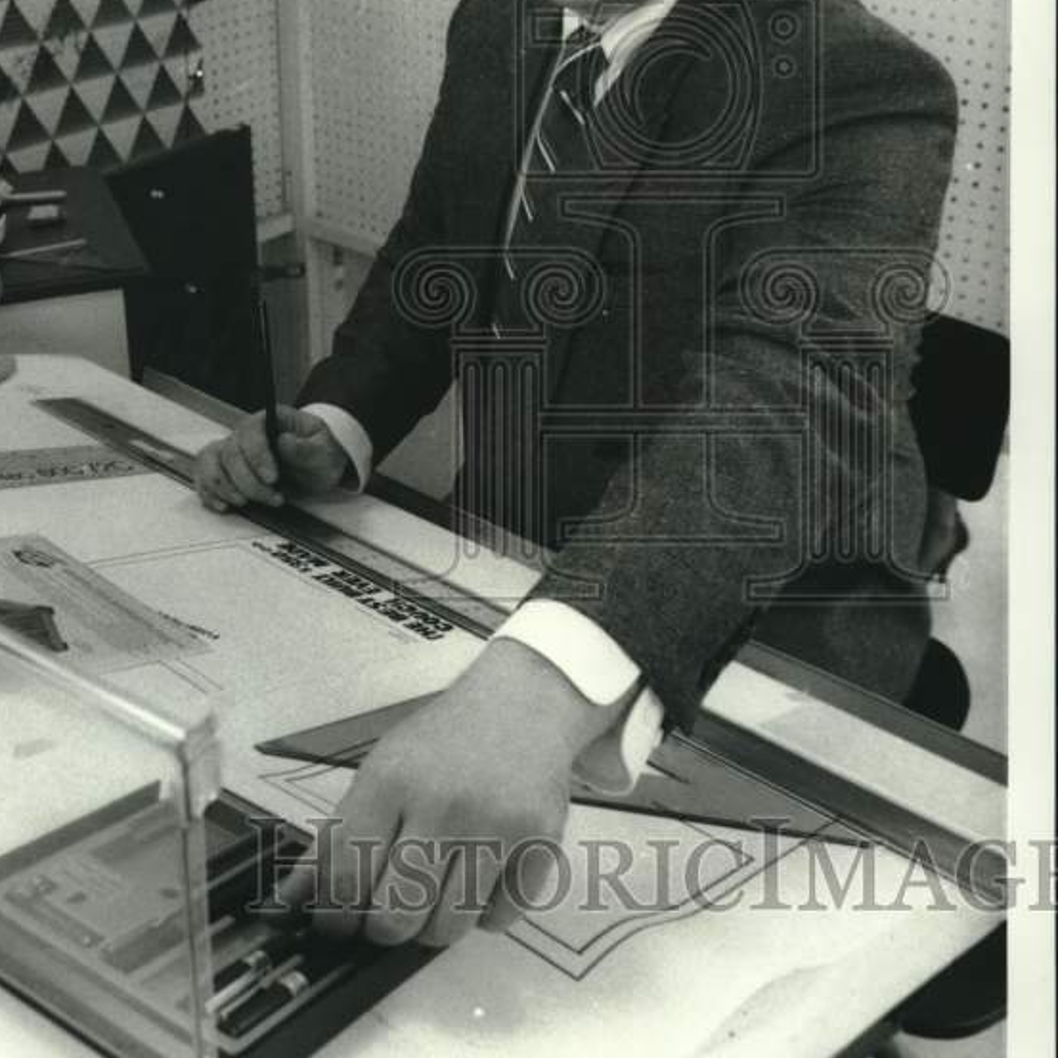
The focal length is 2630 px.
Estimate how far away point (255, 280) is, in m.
1.722
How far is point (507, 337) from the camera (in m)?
1.697
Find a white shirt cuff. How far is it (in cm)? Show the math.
Position in the image: (595, 685)
Opposite edges: (538, 599), (645, 764)
Span in pixels = √((645 - 538)² + (764 - 599)²) = 197 px
True span ≈ 12.3 cm
Distance = focal length × true span / span in pixels = 2630 × 12.3 / 197 = 164.2 cm
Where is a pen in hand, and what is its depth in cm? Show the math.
Position in the image: (268, 383)
Opposite edges: (261, 295), (276, 484)
Span in pixels = √((276 - 261)² + (484 - 295)²) = 190 px
True span ≈ 12.6 cm
Distance = focal length × true span / span in pixels = 2630 × 12.6 / 190 = 174.4 cm
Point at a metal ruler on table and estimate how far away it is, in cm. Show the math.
Position in the image: (703, 750)
Opposite edges: (44, 406), (1001, 896)
Span in pixels = √((1001 - 44)² + (896 - 406)²) = 1075 px
True span ≈ 69.6 cm
Distance = focal length × true span / span in pixels = 2630 × 69.6 / 1075 = 170.3 cm
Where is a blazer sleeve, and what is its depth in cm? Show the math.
Position in the image: (783, 385)
Opposite edges: (657, 689), (926, 58)
Span in pixels = √((926 - 657)² + (689 - 58)²) = 686 px
True span ≈ 43.4 cm
Distance = focal length × true span / span in pixels = 2630 × 43.4 / 686 = 166.4 cm
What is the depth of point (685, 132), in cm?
165.6
